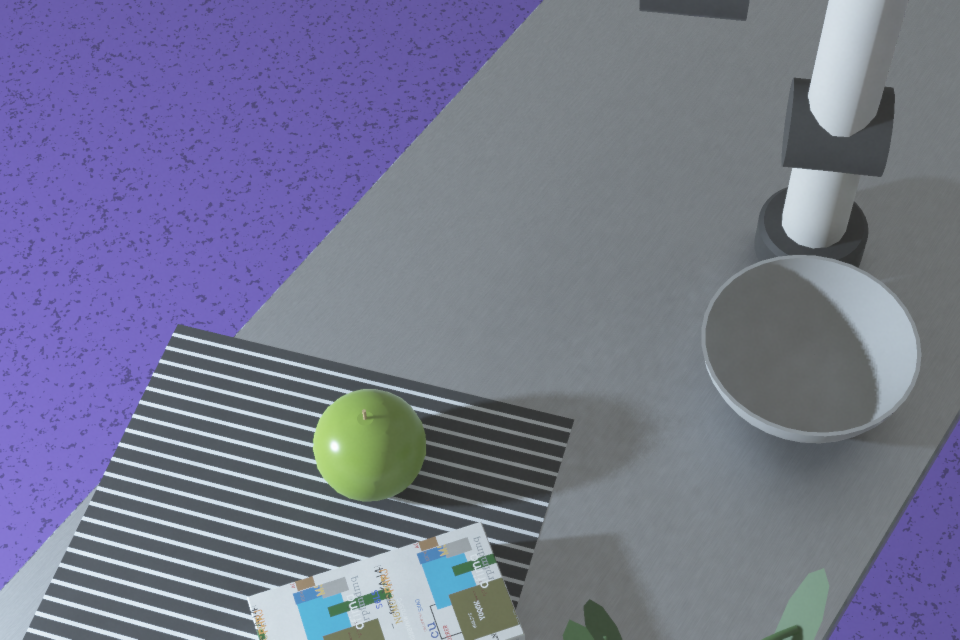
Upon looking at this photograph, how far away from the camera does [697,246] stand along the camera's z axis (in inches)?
49.65

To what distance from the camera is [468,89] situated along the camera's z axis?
4.478 feet

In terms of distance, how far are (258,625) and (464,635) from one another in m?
0.138

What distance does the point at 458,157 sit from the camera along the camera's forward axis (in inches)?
52.02

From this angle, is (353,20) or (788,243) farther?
(353,20)

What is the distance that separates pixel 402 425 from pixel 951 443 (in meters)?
1.141

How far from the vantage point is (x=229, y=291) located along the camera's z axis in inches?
86.17

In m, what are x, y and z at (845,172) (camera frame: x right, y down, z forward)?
(0.264, -0.106, 1.129)

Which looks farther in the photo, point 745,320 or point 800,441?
point 745,320

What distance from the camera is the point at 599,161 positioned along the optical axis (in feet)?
4.312

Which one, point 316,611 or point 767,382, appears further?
point 767,382

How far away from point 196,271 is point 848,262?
3.980 ft

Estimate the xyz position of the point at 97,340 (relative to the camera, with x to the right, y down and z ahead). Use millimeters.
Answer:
(-525, 28, 2148)

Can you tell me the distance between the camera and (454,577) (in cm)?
106.1

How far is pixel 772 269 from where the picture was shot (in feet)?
3.897

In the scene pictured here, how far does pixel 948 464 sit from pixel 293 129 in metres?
1.060

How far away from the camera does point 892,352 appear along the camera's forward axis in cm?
116.5
